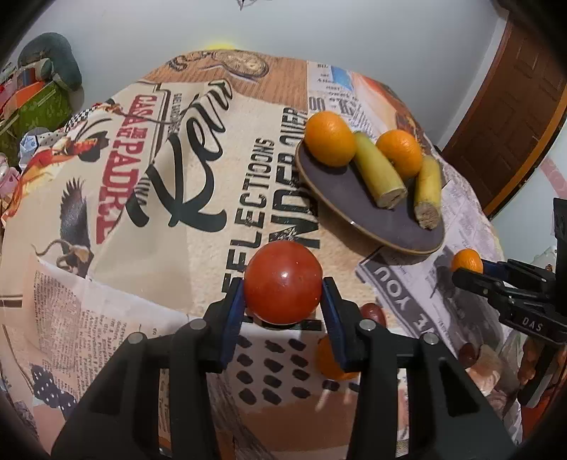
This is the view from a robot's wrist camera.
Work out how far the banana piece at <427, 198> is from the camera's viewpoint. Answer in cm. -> 19.8
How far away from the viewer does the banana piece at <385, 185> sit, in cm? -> 19.1
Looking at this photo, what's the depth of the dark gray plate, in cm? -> 21.7
